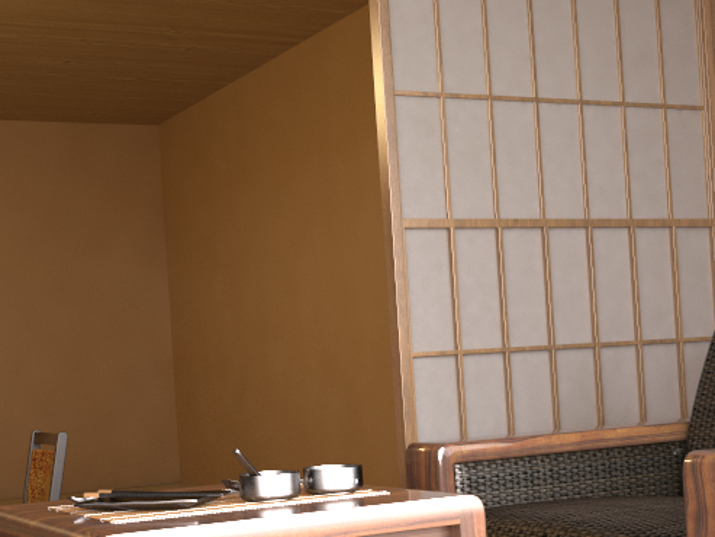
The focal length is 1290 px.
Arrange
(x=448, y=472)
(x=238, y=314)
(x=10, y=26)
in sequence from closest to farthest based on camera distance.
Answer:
(x=448, y=472)
(x=10, y=26)
(x=238, y=314)

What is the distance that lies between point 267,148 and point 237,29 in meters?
0.93

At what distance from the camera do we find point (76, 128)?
28.7 feet

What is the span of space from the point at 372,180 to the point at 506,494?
4.14m

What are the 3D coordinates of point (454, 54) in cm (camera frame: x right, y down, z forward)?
(29, -65, 402)

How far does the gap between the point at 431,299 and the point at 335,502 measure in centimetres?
182

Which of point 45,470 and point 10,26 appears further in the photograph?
point 10,26

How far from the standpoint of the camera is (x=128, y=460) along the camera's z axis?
8653 millimetres

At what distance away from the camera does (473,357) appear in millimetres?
3881

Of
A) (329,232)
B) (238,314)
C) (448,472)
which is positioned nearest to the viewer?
(448,472)

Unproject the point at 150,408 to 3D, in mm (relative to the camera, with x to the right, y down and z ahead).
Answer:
(-1433, 965, 8777)

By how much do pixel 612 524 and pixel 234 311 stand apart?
19.9ft

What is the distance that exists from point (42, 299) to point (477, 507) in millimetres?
7166

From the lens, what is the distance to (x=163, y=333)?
8.89 meters

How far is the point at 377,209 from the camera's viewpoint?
6.46 metres

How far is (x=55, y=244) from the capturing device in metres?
8.57

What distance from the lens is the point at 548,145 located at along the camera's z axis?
14.2 ft

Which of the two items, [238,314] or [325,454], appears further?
[238,314]

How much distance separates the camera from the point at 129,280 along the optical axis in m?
8.81

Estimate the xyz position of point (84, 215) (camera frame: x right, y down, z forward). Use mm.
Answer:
(-1853, -360, 8696)

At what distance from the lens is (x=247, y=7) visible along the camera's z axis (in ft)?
21.1

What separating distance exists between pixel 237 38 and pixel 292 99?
50 centimetres

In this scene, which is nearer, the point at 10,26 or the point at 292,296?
the point at 10,26
